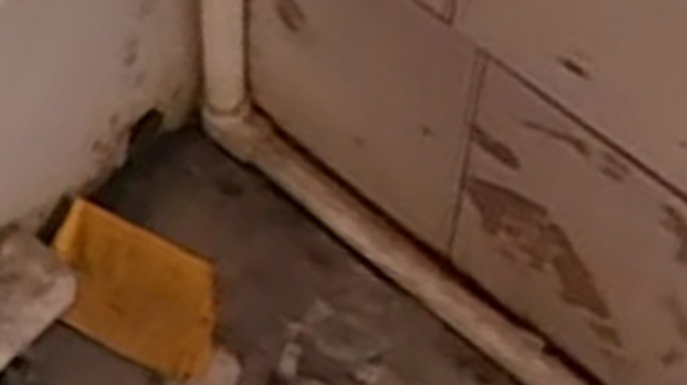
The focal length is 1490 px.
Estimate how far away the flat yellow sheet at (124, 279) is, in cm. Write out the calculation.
Opposite edges: (52, 245), (214, 326)
Actual size ≈ 11.7 cm
Size in pixels = sqrt((214 - 52)^2 + (326 - 245)^2) = 181 px
Depth = focal length * actual size / size in pixels = 1490 * 11.7 / 181 = 96.3 cm
